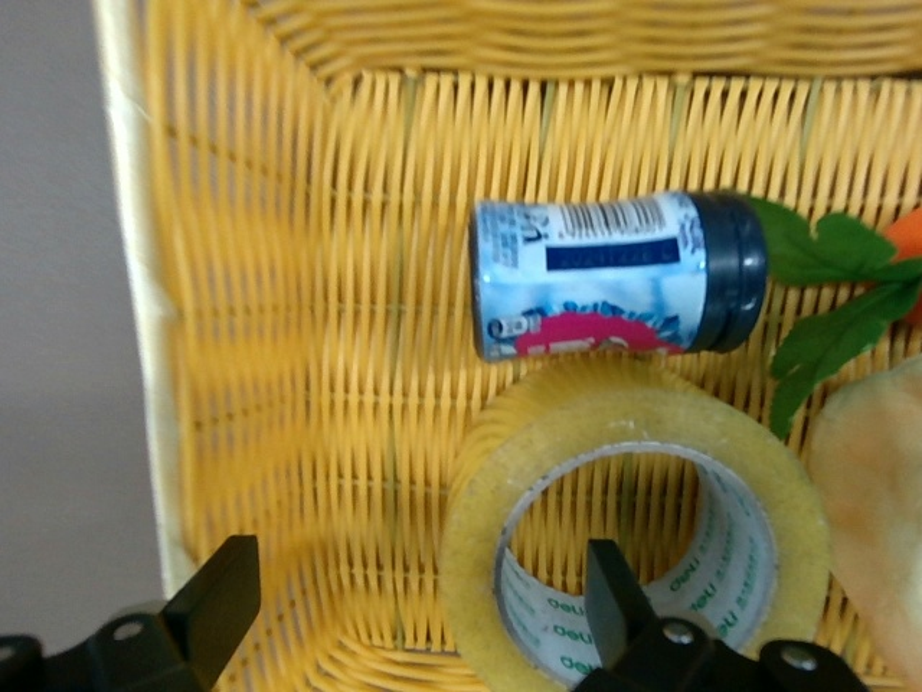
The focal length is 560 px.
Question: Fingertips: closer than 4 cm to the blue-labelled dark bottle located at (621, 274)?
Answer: No

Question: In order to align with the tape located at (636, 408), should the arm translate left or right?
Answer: right

